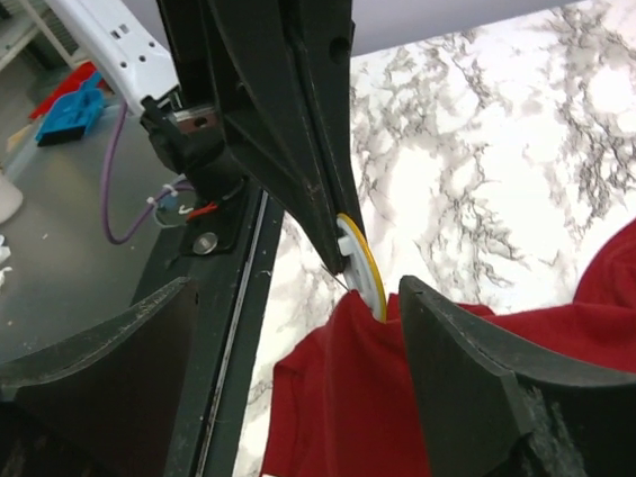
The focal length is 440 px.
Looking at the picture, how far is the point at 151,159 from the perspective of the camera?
0.658 metres

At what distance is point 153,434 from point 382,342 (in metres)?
0.079

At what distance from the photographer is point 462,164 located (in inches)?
17.83

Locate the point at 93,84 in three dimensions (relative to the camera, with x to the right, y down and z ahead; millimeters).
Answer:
(-445, -305, 859)

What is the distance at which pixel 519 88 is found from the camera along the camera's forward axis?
0.497m

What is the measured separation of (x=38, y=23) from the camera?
7.365ft

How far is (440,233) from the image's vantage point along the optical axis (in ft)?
1.343

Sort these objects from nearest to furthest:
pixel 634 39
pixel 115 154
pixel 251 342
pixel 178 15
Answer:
pixel 178 15 < pixel 251 342 < pixel 634 39 < pixel 115 154

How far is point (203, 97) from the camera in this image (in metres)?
0.190

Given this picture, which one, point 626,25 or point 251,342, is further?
point 626,25

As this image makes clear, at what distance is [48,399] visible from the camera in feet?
0.221

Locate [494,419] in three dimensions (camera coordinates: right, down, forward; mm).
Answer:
(29, 30, 73)

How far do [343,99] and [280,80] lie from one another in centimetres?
2.4

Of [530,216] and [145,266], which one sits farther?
[145,266]

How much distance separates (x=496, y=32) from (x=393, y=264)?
0.388 m

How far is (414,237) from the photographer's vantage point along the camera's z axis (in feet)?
1.362

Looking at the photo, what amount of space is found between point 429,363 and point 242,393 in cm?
29.5

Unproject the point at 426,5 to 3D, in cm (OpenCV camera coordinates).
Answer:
(15.4, -33.2, 61.8)

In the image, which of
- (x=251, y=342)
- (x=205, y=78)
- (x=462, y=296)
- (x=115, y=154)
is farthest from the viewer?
(x=115, y=154)

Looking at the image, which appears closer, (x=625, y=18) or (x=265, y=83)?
(x=265, y=83)

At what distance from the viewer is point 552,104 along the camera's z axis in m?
0.466

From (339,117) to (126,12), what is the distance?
1.173 ft

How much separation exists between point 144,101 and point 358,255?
346mm
